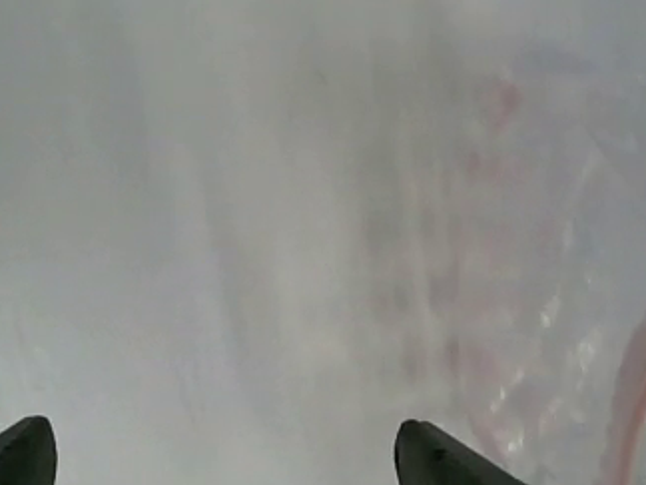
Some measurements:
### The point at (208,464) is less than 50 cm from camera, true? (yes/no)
yes

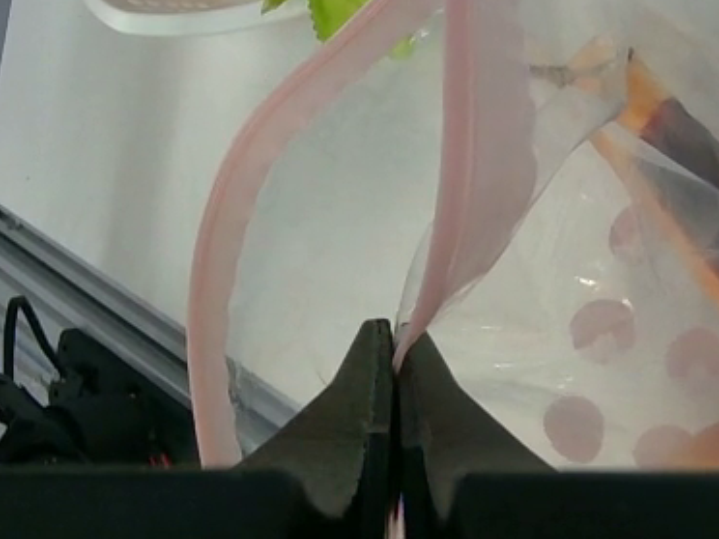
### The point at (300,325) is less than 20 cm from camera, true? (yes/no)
no

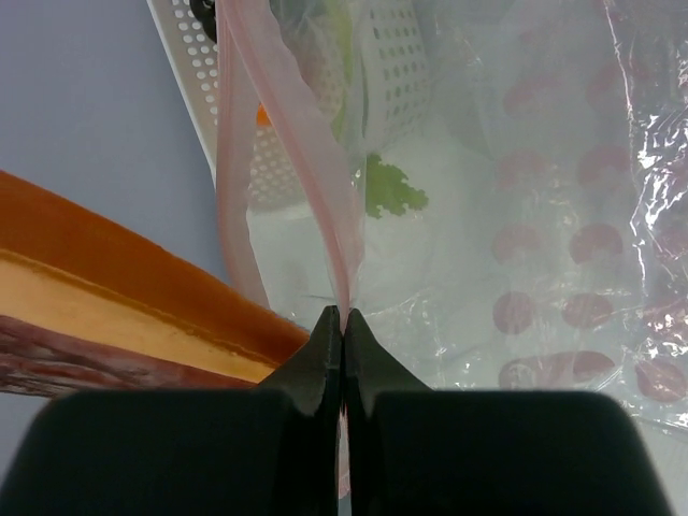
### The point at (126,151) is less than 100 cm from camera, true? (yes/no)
yes

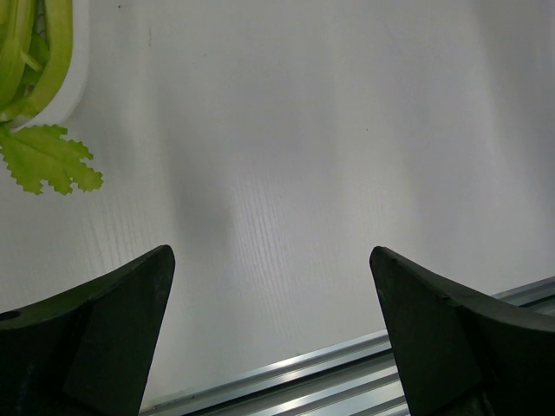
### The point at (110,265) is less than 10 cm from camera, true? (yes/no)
no

